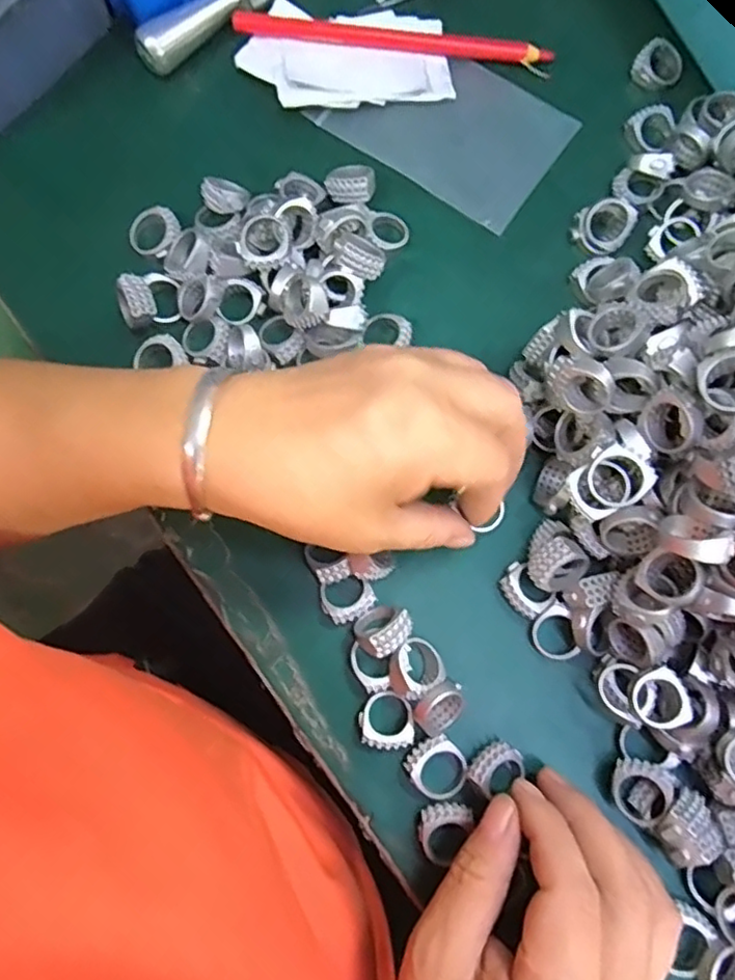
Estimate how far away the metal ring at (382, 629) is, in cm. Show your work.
Endpoints: (353, 629), (412, 629)
True span ≈ 2.5 cm
Span in pixels = 412 − 353 = 59 px
Focal length ≈ 630 px
Depth = focal length × true span ÷ span in pixels = 630 × 2.5 ÷ 59 = 26.7 cm
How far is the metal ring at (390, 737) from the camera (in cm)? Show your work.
Endpoints: (387, 690), (387, 751)
True span ≈ 2.6 cm
Span in pixels = 751 − 690 = 61 px
Depth = focal length × true span ÷ span in pixels = 630 × 2.6 ÷ 61 = 26.9 cm
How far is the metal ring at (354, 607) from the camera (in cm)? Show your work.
Endpoints: (319, 599), (376, 599)
True span ≈ 2.5 cm
Span in pixels = 376 − 319 = 57 px
Depth = focal length × true span ÷ span in pixels = 630 × 2.5 ÷ 57 = 27.6 cm
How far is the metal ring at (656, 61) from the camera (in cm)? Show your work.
Endpoints: (656, 37), (656, 91)
True span ≈ 2.8 cm
Span in pixels = 91 − 37 = 54 px
Depth = focal length × true span ÷ span in pixels = 630 × 2.8 ÷ 54 = 32.7 cm
